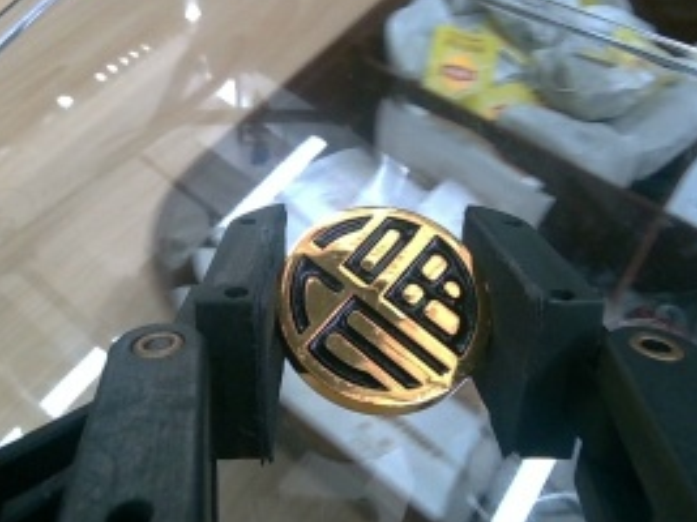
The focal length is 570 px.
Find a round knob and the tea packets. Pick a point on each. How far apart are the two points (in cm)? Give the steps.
Round knob: pixel (382, 311), depth ≈ 9.2 cm
Tea packets: pixel (460, 56), depth ≈ 23.6 cm
Gap in the image plane ≈ 10.0 cm
Depth gap = 23.6 - 9.2 = 14.4 cm
Straight-line distance = √(gap in the image plane² + depth gap²) = √(10.0² + 14.4²) = 17.5 cm
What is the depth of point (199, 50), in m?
0.303
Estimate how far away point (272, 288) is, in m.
0.090
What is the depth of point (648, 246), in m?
0.185
